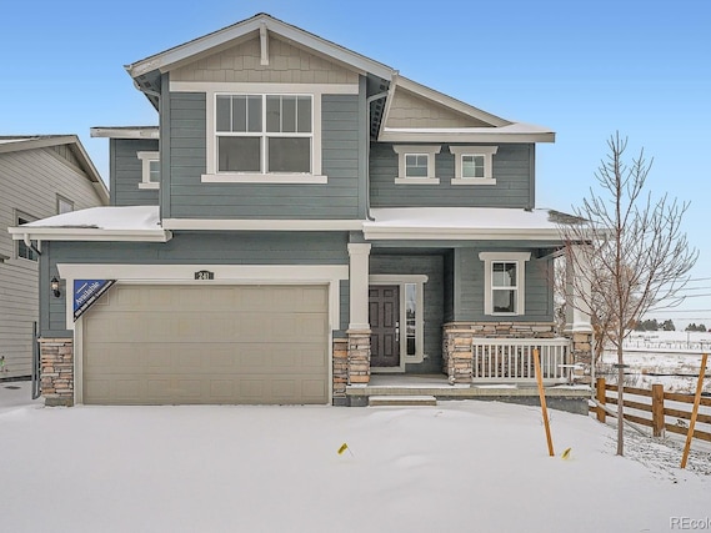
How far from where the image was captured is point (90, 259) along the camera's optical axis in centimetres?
1077

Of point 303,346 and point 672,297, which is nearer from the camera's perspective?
point 672,297

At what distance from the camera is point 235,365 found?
10863 mm

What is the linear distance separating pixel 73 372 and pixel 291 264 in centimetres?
426

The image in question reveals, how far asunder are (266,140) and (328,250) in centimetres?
218

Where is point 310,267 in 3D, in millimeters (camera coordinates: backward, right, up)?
(-10813, -799, -23)

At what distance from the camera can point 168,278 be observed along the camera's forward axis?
35.4ft

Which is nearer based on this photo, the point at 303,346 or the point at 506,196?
the point at 303,346

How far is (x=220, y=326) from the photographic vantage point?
1089 centimetres

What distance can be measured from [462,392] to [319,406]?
250 centimetres

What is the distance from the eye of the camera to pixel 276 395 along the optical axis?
1084cm

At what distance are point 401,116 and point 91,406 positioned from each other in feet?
29.7

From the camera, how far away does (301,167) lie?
34.9 feet

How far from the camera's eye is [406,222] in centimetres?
1091

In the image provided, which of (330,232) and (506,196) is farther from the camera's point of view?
(506,196)

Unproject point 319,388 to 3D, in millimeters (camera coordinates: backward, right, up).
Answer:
(-10862, -646, -2182)

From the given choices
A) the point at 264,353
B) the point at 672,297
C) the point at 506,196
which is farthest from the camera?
the point at 506,196

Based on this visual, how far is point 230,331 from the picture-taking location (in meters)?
10.9

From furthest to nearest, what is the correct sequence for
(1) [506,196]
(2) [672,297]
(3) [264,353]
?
(1) [506,196]
(3) [264,353]
(2) [672,297]

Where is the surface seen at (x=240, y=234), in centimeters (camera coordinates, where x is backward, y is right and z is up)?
(-1078, -204, 57)

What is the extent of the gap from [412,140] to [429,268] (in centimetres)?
273

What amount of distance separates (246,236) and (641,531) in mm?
7713

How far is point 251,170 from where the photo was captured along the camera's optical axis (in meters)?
10.6
